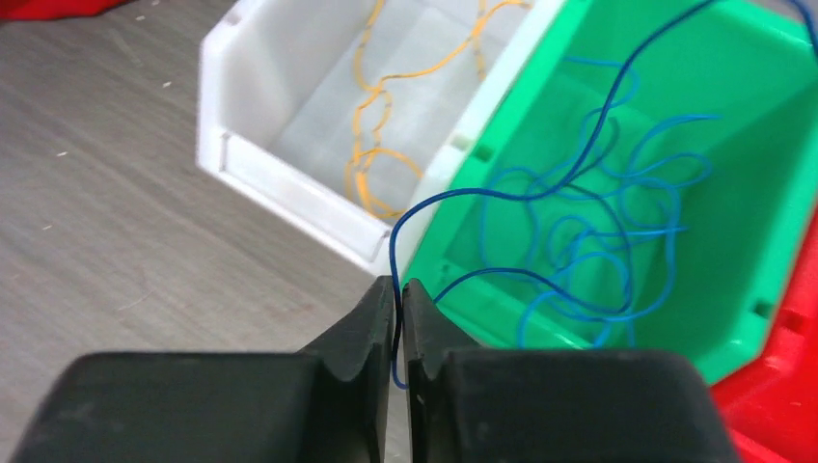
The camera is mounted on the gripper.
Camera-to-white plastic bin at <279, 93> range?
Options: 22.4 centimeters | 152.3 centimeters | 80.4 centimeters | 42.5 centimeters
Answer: 22.4 centimeters
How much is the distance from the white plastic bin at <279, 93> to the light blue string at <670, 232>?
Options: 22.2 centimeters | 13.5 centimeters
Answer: 22.2 centimeters
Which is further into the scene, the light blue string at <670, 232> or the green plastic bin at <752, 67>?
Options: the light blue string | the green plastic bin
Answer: the light blue string
